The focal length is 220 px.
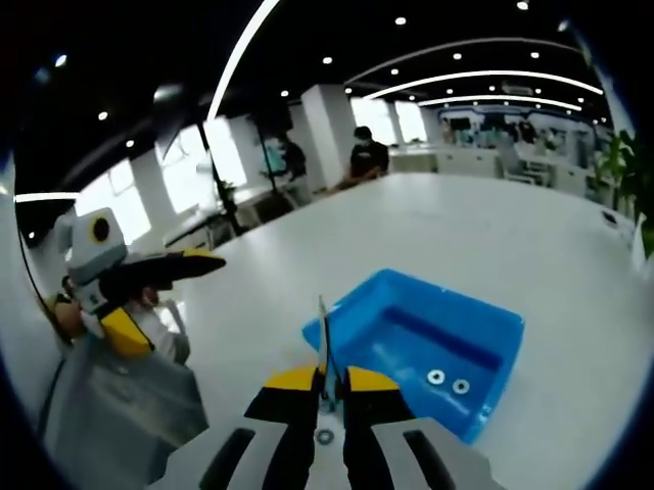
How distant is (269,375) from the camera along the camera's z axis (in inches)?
8.32

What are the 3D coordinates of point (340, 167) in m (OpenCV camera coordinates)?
(0.201, -1.686, 3.651)

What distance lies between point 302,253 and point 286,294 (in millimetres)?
148

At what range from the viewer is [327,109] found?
10.357 ft

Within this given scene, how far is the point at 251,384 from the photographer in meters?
0.202

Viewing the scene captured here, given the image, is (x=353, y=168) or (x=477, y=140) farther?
(x=477, y=140)

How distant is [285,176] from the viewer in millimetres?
2143

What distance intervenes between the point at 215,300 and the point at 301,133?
4.507 meters

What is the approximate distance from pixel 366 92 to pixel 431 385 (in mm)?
5673

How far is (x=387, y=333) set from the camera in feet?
0.738

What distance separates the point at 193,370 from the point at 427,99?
7100 millimetres

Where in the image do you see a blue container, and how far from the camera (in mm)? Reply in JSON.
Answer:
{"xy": [408, 326], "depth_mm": 224}

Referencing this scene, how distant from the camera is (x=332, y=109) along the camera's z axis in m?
3.196

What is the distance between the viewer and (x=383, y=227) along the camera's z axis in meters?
0.497

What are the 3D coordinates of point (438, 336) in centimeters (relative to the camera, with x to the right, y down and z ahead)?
(11.5, 8.0, 19.8)

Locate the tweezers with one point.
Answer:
(322, 343)

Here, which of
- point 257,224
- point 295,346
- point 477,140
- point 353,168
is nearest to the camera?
point 295,346

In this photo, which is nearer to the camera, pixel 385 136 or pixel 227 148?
pixel 227 148

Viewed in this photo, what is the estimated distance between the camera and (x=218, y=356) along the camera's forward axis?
0.248 metres
